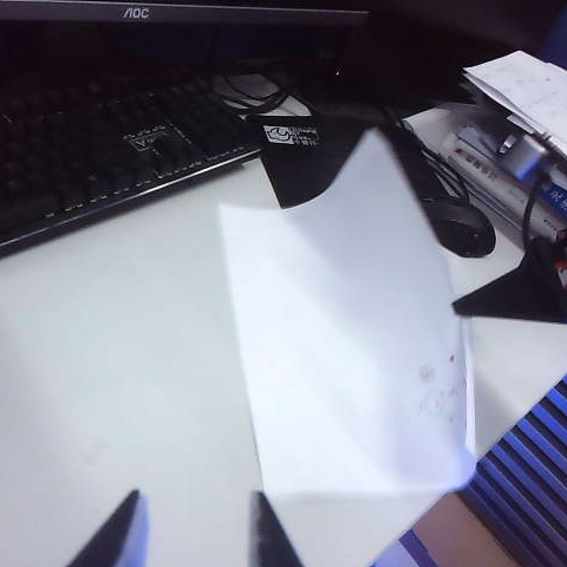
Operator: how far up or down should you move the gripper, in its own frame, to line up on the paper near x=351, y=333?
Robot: Go 18.3 centimeters down.
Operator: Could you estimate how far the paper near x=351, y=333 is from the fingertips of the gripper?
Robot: About 38.3 centimeters straight-line.
